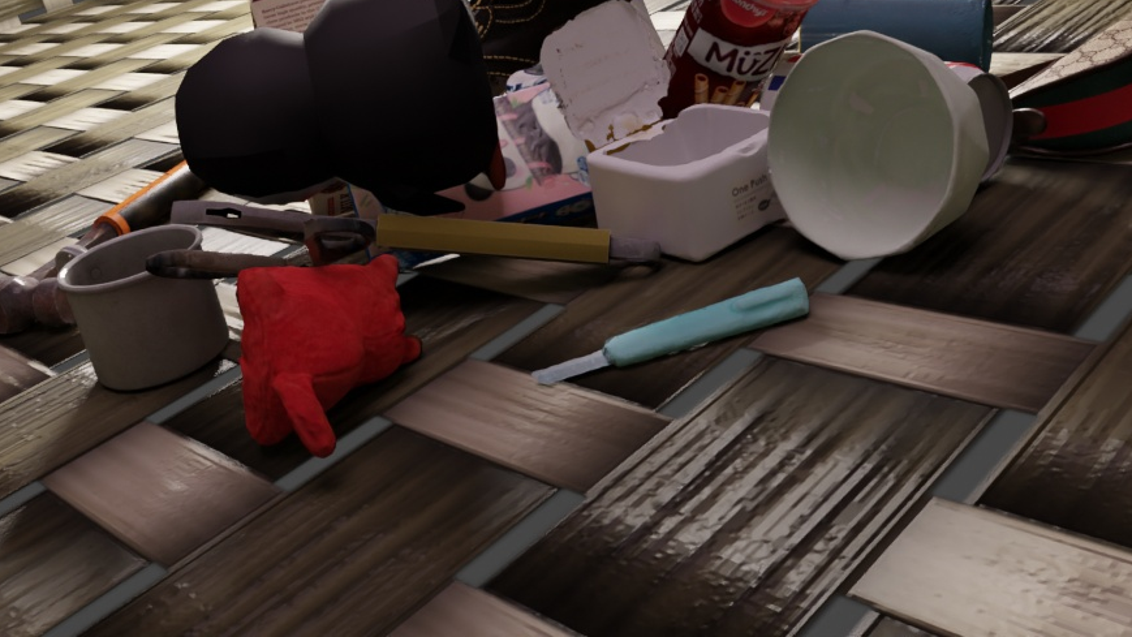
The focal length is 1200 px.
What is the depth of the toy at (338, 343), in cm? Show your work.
Edges: (325, 265), (325, 456)
Real size parallel to the image plane ≈ 9.3 cm
Apparent size = 456 − 265 = 191 px
Distance from the camera = focal length × real size / apparent size = 1200 × 9.3 / 191 = 58.4 cm
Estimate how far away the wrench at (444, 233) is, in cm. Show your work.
Edges: (169, 218), (659, 255)
Real size parallel to the image plane ≈ 27.7 cm
Apparent size = √((659 − 169)² + (255 − 218)²) = 491 px
Distance from the camera = focal length × real size / apparent size = 1200 × 27.7 / 491 = 67.7 cm
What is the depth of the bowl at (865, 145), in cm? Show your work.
Edges: (871, 31), (871, 258)
Real size parallel to the image plane ≈ 11.9 cm
Apparent size = 258 − 31 = 227 px
Distance from the camera = focal length × real size / apparent size = 1200 × 11.9 / 227 = 62.9 cm
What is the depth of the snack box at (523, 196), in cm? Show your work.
Edges: (359, 217), (558, 107)
Real size parallel to the image plane ≈ 14.6 cm
Apparent size = √((558 − 359)² + (217 − 107)²) = 227 px
Distance from the camera = focal length × real size / apparent size = 1200 × 14.6 / 227 = 77.2 cm
